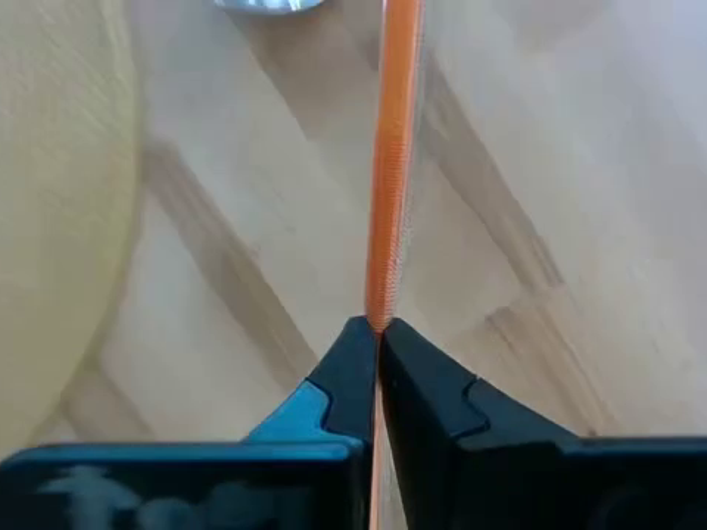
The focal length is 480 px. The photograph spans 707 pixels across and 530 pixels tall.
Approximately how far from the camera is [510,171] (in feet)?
0.63

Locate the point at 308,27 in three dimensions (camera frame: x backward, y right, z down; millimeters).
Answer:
(-184, -17, -92)

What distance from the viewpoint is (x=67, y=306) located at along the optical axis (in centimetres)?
18.4

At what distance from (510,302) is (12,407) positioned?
0.20 meters

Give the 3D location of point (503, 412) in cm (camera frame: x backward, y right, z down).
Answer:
(-6.6, 2.0, 2.0)

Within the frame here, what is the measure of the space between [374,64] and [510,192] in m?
0.07

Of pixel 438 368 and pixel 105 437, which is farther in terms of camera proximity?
pixel 105 437

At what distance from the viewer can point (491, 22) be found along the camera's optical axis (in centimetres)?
18.8

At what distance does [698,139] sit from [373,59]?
0.13 meters

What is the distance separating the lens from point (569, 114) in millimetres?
192

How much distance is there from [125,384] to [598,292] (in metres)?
0.19

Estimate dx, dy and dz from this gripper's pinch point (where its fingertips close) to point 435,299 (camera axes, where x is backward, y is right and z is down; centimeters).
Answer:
(-8.5, 2.5, -0.4)

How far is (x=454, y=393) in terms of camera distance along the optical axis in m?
0.07

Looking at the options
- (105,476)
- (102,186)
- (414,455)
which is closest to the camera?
(105,476)

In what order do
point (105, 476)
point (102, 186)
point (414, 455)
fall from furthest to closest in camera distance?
point (102, 186), point (414, 455), point (105, 476)

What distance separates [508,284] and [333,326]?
2.84 inches

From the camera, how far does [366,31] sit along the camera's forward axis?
0.608 feet

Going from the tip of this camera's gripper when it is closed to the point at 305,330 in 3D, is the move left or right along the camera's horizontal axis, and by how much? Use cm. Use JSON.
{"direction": "left", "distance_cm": 2.6}

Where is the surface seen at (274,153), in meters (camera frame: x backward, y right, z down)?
(-0.187, -0.031, -0.043)

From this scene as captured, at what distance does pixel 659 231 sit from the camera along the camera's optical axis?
197mm

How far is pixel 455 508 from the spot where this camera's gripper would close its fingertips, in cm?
4.9

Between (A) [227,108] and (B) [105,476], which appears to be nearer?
(B) [105,476]

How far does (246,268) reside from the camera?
7.45 inches

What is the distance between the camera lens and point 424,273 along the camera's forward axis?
0.19 meters

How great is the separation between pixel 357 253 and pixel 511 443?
0.14 m

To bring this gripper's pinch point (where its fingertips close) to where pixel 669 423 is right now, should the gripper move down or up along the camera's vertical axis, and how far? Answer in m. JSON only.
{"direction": "down", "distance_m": 0.048}

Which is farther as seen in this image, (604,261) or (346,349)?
(604,261)
